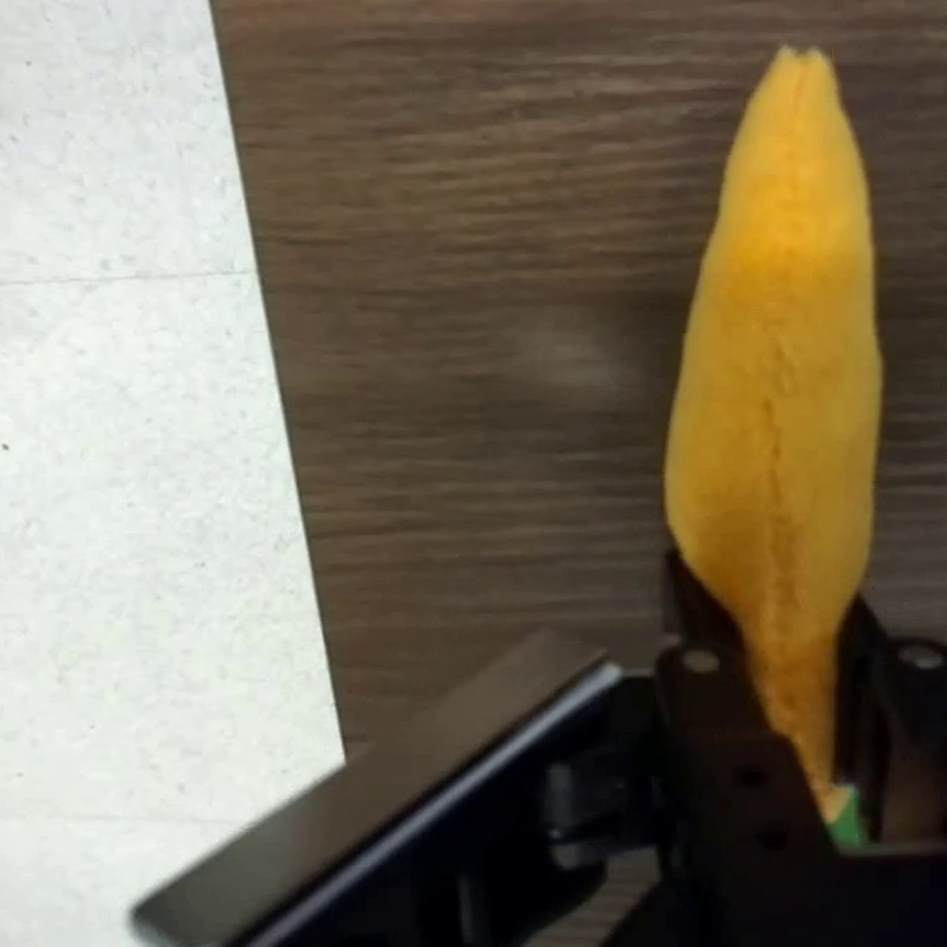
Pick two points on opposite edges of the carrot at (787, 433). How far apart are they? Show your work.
Real size ≈ 3.0 cm
Edge pixels: (669, 425), (879, 441)
Size in pixels = √((879 - 669)² + (441 - 425)²) = 211 px
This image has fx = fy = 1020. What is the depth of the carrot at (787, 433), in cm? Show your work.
Distance from the camera = focal length · real size / size in pixels = 1020 · 3.0 / 211 = 14.5 cm
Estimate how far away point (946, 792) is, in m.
0.102
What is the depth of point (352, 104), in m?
0.158
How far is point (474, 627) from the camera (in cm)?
19.7
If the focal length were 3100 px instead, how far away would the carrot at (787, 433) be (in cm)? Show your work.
Distance from the camera = focal length · real size / size in pixels = 3100 · 3.0 / 211 = 44.1 cm
